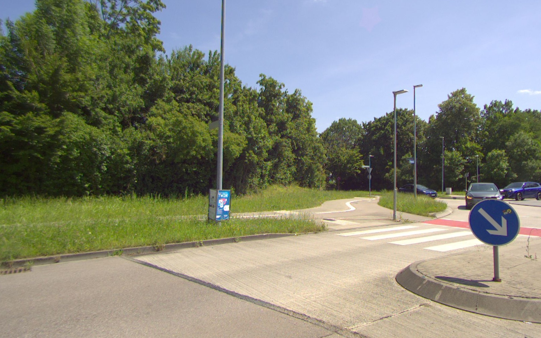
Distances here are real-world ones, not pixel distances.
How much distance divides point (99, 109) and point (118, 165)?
113 inches

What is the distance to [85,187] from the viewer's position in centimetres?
1644

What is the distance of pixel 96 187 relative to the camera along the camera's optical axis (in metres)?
16.8

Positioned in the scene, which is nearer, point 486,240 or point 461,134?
point 486,240

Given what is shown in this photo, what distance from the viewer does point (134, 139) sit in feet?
56.8

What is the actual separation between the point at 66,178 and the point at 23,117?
11.6 feet

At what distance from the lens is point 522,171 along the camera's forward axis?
52.7 m

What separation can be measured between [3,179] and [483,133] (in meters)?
67.5

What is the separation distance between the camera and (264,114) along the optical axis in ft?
87.8

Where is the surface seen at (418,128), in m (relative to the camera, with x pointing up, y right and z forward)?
(7.96, 30.25, 66.28)

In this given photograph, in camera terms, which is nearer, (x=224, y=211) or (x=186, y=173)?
(x=224, y=211)

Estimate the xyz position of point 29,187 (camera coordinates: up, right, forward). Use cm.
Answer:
(-85, -1137, 1586)

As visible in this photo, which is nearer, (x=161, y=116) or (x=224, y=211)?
(x=224, y=211)

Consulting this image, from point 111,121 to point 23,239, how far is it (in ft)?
39.7

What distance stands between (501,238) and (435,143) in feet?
207

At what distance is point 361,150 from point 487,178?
28.8 metres

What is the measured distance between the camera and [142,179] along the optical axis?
59.9 feet

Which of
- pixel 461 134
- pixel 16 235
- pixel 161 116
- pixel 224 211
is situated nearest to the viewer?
pixel 16 235

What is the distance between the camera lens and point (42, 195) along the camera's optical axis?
16.1 m

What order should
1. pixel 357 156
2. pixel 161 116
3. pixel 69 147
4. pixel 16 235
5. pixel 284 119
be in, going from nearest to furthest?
pixel 16 235 < pixel 69 147 < pixel 161 116 < pixel 284 119 < pixel 357 156

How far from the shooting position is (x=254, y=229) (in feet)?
31.2

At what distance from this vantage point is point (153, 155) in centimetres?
1808

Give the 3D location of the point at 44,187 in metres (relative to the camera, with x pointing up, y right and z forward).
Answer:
(-0.83, -10.49, 15.63)
